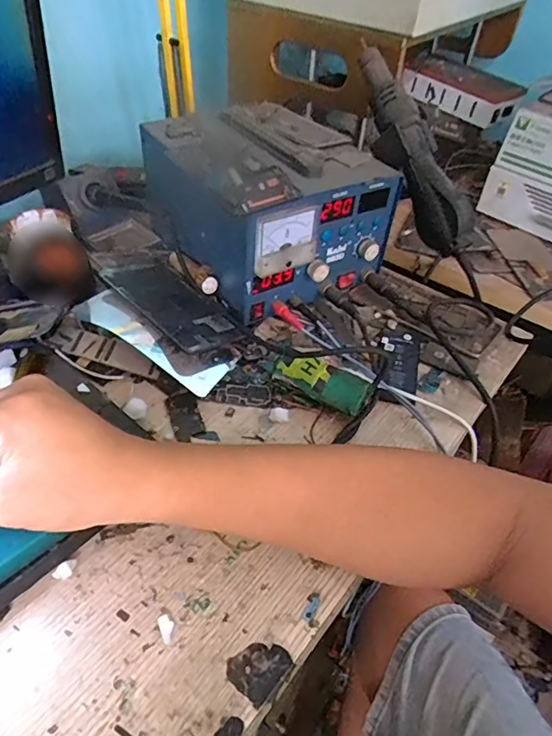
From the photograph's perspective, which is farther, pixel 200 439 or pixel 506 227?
pixel 506 227

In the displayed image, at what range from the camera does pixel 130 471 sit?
292 millimetres

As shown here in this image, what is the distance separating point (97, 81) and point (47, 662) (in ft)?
2.413

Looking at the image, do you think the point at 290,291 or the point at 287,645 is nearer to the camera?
the point at 287,645

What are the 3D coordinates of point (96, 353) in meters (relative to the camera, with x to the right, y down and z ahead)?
(-0.165, -0.013, 0.459)

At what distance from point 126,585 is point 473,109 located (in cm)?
84.5

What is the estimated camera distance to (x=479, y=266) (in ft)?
2.085

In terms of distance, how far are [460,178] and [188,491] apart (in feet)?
2.085

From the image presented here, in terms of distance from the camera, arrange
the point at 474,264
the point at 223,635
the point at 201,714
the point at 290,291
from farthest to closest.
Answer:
the point at 474,264
the point at 290,291
the point at 223,635
the point at 201,714

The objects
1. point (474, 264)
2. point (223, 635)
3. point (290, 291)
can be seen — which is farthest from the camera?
point (474, 264)

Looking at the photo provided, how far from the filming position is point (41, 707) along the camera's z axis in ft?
0.936

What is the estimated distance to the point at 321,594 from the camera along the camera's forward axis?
337mm

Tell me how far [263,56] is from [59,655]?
2.432 feet

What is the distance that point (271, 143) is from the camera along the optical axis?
503 millimetres

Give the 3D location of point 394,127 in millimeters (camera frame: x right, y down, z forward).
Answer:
(119, -242, 504)

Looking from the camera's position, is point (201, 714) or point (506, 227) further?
point (506, 227)

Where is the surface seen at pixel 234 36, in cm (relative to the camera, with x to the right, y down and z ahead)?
(-6.0, -47.8, 72.3)

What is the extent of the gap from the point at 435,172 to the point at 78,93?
0.529m

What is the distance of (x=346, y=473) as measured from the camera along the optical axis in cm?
31.9

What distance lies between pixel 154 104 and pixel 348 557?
753mm

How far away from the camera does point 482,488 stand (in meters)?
0.322

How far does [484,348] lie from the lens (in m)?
0.509

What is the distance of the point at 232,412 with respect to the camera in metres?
0.444
